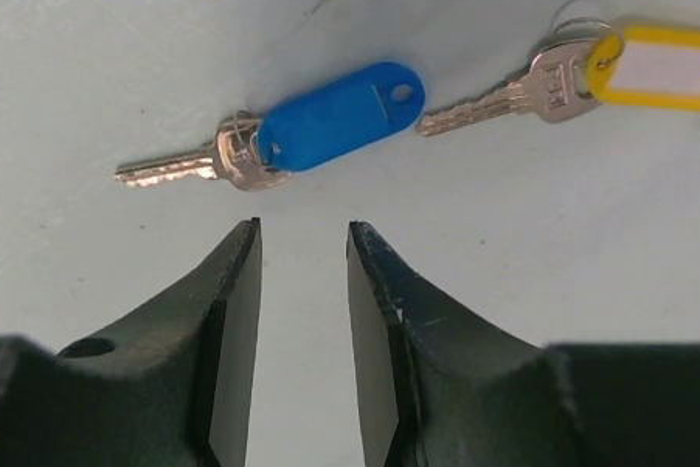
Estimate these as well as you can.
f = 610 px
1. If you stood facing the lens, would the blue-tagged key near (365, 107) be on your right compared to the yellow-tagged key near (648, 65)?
yes
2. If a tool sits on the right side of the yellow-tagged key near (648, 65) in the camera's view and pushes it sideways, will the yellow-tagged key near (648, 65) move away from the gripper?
no
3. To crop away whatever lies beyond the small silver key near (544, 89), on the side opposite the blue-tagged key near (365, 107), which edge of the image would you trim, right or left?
right
